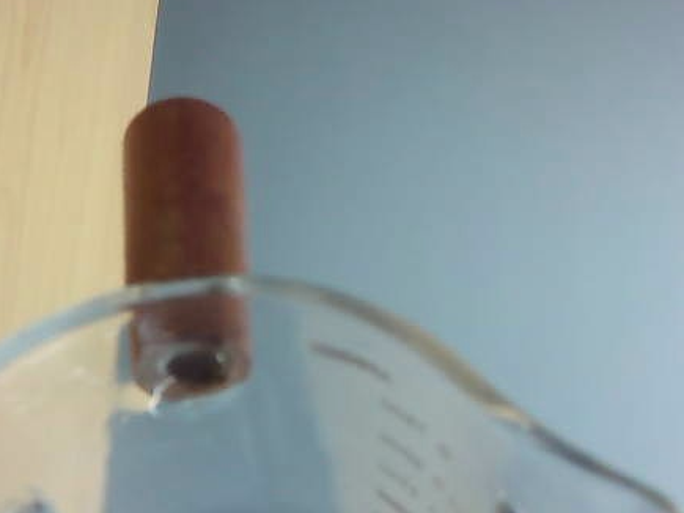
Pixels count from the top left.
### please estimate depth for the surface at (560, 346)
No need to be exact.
76 cm.

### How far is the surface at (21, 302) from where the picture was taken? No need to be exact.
49 cm.

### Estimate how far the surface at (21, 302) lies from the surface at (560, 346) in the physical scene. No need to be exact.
53 cm.

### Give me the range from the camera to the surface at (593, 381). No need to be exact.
75 cm.

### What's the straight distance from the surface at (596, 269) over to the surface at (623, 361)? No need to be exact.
10 cm.

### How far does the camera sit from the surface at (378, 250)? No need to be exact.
77 cm.

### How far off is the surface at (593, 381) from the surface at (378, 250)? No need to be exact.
26 cm.

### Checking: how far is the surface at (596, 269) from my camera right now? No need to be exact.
76 cm.

